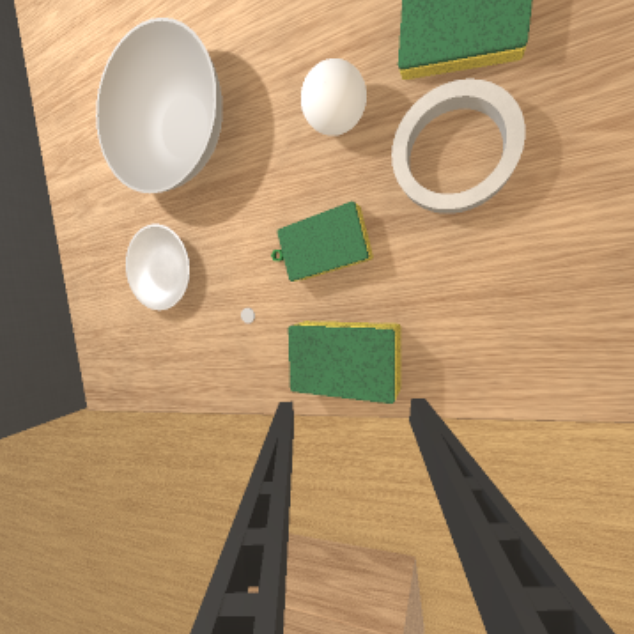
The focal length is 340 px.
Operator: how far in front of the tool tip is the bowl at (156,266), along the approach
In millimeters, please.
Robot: 364
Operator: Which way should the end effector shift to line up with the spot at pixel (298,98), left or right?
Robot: left
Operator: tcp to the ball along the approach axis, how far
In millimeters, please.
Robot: 255
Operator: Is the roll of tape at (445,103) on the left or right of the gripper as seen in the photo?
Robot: right
